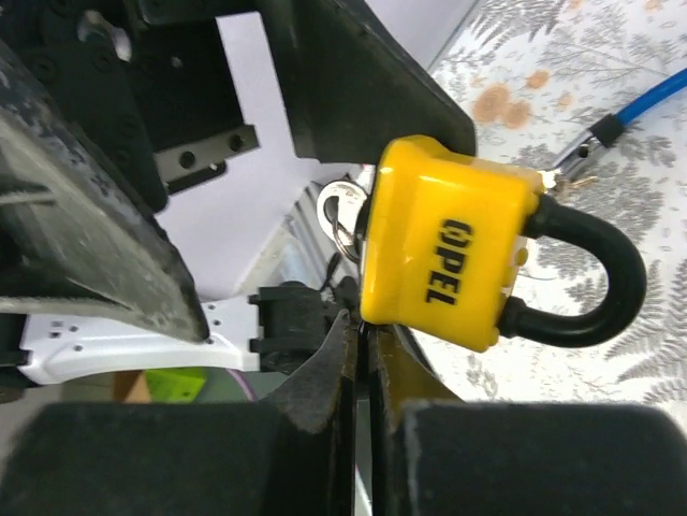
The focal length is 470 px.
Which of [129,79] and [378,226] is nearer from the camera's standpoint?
[378,226]

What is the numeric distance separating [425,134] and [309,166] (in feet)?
2.007

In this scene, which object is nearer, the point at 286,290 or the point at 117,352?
the point at 117,352

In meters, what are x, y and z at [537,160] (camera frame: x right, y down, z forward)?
(0.184, -0.092, 0.431)

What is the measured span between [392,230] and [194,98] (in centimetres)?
9.7

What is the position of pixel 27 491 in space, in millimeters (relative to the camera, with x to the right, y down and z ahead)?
(-21, 16, 32)

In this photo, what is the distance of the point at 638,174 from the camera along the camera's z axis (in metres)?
0.354

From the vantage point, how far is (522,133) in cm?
45.2

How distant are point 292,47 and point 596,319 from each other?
120 mm

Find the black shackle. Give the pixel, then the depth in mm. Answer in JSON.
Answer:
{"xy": [626, 275], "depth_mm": 99}

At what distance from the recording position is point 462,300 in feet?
0.351

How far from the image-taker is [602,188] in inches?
14.73

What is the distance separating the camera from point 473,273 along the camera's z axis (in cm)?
10.4

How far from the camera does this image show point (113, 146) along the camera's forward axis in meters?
0.133

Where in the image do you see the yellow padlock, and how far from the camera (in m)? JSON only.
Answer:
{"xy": [443, 258], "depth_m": 0.106}

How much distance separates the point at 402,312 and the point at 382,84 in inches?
2.56

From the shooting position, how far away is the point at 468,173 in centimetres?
10.0

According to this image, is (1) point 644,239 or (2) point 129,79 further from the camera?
(1) point 644,239

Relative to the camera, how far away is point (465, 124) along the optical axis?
12.2 cm
